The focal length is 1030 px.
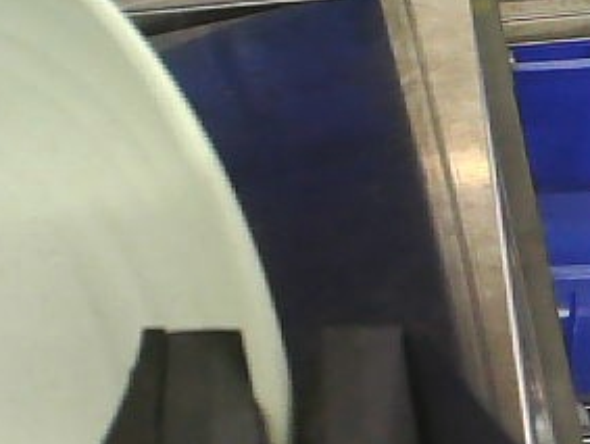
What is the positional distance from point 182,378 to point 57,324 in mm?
71

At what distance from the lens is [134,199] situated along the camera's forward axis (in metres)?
0.150

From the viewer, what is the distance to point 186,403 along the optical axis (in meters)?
0.100

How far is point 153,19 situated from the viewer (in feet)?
1.967

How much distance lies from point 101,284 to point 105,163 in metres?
0.020

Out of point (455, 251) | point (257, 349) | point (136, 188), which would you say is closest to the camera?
point (257, 349)

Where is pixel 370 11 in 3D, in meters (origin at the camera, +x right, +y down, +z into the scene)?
(0.039, -0.111, 0.537)

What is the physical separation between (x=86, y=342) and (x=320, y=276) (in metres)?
0.227

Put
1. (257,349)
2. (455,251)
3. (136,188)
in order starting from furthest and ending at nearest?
(455,251) > (136,188) > (257,349)

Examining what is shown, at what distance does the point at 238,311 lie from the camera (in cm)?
12.1

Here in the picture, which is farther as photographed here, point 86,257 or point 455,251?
point 455,251

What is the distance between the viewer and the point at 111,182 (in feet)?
0.503

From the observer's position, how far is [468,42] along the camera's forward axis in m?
0.487

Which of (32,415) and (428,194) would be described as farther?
(428,194)

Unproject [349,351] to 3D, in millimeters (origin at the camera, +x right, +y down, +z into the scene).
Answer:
(5, 13, 107)

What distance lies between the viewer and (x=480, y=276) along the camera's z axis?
1.213 feet

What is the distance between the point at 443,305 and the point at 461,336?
1.6cm

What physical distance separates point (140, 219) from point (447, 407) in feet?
0.210

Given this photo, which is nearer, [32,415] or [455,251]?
[32,415]

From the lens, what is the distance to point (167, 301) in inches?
5.76

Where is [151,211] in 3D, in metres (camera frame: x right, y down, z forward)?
(-0.020, -0.001, 0.146)

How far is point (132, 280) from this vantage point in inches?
6.08
